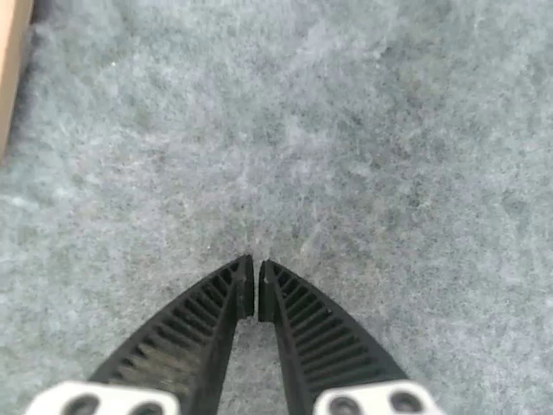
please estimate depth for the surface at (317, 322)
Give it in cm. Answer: about 9.9 centimetres
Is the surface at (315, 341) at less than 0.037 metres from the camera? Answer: no
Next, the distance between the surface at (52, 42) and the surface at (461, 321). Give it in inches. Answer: about 6.4 inches
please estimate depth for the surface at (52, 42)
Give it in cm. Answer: about 11.8 centimetres
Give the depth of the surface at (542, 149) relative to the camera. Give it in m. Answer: about 0.142 metres
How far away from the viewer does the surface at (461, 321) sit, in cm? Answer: about 13.9 centimetres
